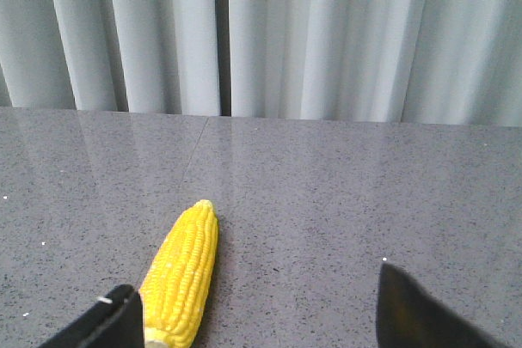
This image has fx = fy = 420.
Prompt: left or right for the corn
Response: left

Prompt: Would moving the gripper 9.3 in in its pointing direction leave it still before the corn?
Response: no

